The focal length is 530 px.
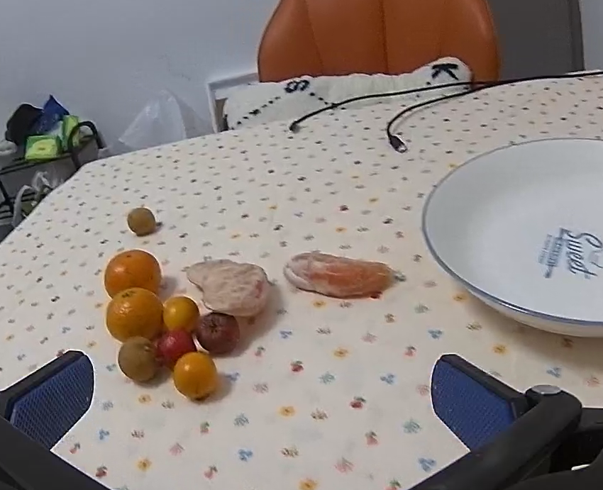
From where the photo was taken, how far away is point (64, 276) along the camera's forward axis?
1.457 ft

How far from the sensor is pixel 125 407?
0.293 m

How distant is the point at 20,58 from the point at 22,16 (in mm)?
181

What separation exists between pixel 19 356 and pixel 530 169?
16.14 inches

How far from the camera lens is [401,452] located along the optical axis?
9.18 inches

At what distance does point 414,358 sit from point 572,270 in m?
0.117

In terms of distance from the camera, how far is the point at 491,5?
160.5cm

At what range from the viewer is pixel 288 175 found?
51.7cm

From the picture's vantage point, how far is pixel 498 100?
22.50 inches

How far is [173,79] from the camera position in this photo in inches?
73.60

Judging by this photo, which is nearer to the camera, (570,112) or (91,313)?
(91,313)

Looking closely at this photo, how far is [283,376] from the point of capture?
0.292 meters

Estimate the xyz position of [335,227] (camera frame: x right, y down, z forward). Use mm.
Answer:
(27, -14, 415)

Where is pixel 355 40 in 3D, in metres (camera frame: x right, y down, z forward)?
(0.108, -0.395, 0.975)

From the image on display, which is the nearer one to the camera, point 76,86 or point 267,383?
point 267,383

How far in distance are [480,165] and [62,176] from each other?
6.235ft

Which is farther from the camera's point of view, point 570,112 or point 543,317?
point 570,112

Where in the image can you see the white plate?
(477,273)
